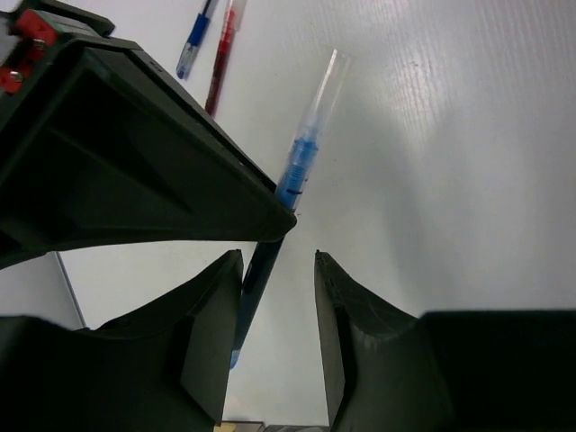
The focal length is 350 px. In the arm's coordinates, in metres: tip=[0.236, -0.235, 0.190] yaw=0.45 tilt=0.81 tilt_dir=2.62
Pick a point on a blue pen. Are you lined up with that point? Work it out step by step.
Blue pen: at (191, 49)
Going straight down, the gripper lands at: (275, 260)
Error right in the image: about -0.202 m
Error up in the image: about 0.135 m
Image right, in the arm's axes = (cos(yaw), sin(yaw)) = (cos(0.45), sin(0.45)) = (0.900, 0.435)
Image up, in the arm's axes = (-sin(yaw), cos(yaw)) = (-0.435, 0.900)
Move = error right * image right + error up * image up = -0.202 * (0.900, 0.435) + 0.135 * (-0.435, 0.900) = (-0.241, 0.034) m
Goal = tip + move = (0.236, -0.235) + (-0.241, 0.034) = (-0.005, -0.201) m
Length of the move = sqrt((-0.241)^2 + 0.034^2) = 0.243 m
Lined up (within 0.02 m)? 0.243 >= 0.02, so no
